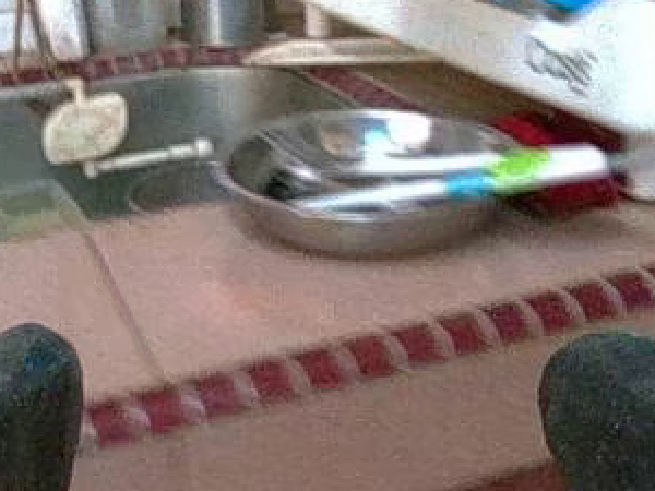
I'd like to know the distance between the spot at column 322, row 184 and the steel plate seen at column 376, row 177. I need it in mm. 26 mm
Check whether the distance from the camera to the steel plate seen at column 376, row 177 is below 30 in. Yes
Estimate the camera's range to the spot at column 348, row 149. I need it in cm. 45 cm
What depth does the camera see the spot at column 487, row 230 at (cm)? 41 cm
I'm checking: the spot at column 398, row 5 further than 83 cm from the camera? No
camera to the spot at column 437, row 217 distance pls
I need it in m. 0.38 m
